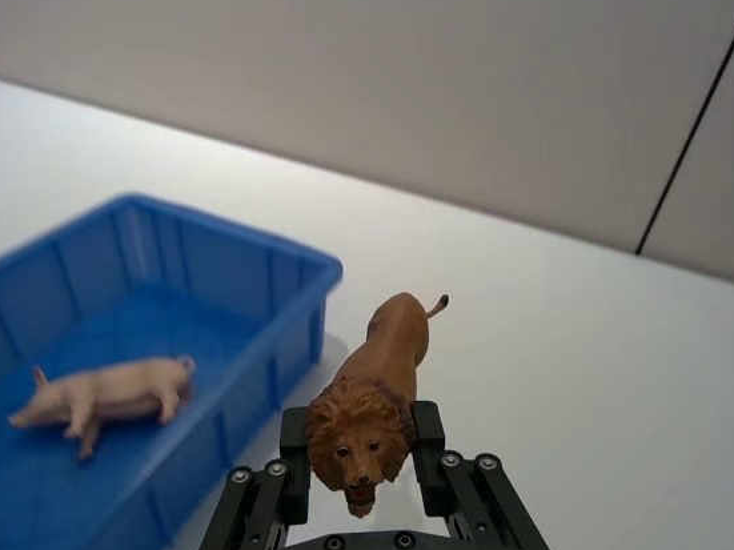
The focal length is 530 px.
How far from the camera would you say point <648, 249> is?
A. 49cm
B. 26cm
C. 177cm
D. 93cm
A
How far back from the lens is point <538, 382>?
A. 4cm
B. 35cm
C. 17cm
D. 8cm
B
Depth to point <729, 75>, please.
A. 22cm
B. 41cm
B
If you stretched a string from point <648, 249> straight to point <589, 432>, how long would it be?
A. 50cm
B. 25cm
B
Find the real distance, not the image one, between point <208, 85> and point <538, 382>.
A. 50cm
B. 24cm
A
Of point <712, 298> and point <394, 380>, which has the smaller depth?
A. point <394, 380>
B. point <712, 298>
A
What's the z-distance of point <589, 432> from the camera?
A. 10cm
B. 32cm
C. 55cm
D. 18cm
B
